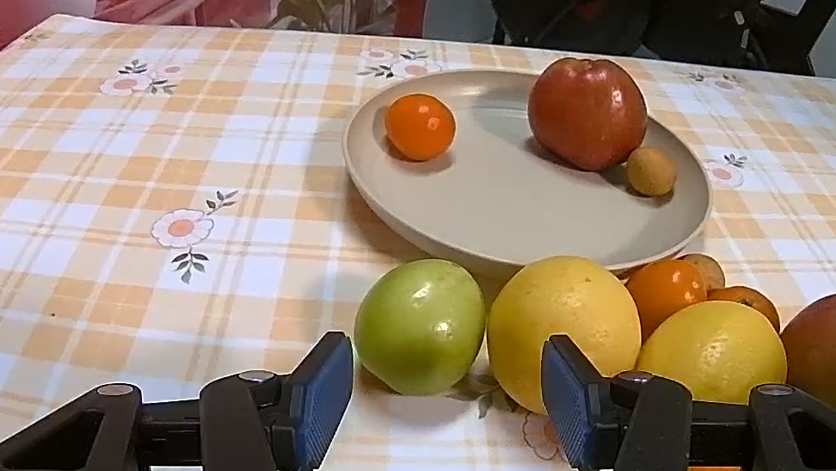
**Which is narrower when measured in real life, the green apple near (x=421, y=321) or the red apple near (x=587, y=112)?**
the green apple

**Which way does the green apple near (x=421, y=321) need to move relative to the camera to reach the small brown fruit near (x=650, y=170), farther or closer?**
farther

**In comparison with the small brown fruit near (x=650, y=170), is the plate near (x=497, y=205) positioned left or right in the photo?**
left

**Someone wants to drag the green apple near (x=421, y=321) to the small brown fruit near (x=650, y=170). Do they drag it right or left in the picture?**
right

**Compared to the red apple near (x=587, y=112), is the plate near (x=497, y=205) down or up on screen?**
down

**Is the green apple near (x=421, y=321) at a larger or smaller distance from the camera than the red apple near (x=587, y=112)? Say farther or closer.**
closer

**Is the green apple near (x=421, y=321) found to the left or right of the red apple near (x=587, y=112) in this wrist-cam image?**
left

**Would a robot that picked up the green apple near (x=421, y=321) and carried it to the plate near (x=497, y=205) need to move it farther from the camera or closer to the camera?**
farther

